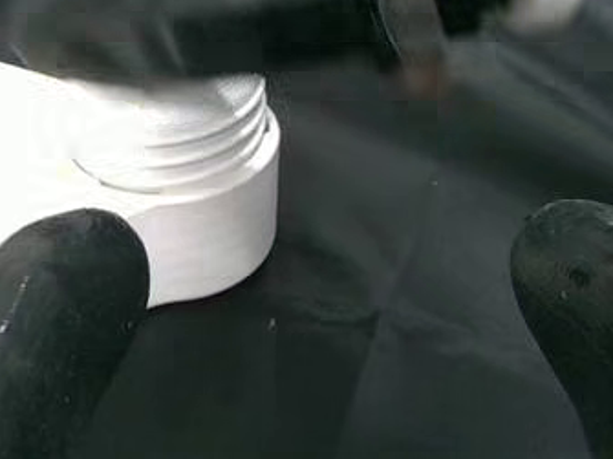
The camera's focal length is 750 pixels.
Prompt: What is the distance between the camera and the surface at (474, 136)? Answer in a sentence.
Response: I'd estimate 24.7 centimetres.

Prompt: camera to the surface at (383, 11) distance pls
Answer in a sentence.
Response: It's about 12.9 centimetres away.

Prompt: Find the depth of the surface at (32, 255). Tell me briefly.
Response: Approximately 7.8 centimetres.

Prompt: What distance separates the surface at (249, 425) from the camera? Answer in a sentence.
Response: The depth is 16.8 centimetres.

Prompt: I'd like to know the distance between the surface at (343, 170) and the surface at (346, 373). Tell me briefly.
Response: Somewhere around 7.5 centimetres.

Prompt: How big is the depth gap between the surface at (343, 170) and the surface at (346, 373)? Tell me briefly.
Response: Around 5.4 centimetres, I think.

Prompt: Where along the depth axis is the surface at (555, 63), counting from the camera? Tell me briefly.
Response: Roughly 28.1 centimetres from the viewpoint.

